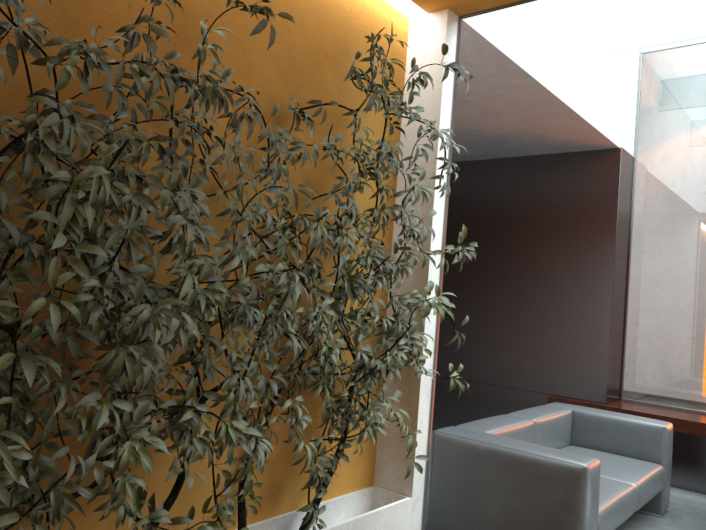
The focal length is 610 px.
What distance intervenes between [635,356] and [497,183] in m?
2.21

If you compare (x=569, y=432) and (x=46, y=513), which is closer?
(x=46, y=513)

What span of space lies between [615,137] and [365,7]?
136 inches

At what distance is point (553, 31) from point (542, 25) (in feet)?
0.67

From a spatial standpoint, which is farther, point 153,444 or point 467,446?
point 467,446

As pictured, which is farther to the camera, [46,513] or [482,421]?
[482,421]

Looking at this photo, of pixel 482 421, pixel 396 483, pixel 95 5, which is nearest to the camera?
pixel 95 5

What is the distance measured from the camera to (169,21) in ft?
7.40

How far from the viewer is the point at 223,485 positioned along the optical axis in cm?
252

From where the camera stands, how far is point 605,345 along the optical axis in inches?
224

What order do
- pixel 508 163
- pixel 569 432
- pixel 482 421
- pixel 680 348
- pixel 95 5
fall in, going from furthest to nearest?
pixel 508 163 > pixel 680 348 > pixel 569 432 > pixel 482 421 > pixel 95 5

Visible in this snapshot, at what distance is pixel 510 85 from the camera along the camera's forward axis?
4.38 meters

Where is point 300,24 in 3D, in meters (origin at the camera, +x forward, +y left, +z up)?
(2.78, 0.24, 1.09)

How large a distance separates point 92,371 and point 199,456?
2.19ft

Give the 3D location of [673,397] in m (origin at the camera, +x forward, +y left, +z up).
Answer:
(5.72, -3.00, -1.24)

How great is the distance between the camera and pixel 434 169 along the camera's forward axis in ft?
10.7

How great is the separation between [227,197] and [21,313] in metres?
0.84

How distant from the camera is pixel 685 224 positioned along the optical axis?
5786mm

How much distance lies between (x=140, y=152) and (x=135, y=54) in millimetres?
388

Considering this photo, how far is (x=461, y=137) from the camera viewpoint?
5.85 m

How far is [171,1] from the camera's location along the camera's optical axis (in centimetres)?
184

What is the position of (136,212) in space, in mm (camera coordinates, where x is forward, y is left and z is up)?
(1731, 612, 149)

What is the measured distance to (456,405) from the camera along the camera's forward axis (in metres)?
6.61
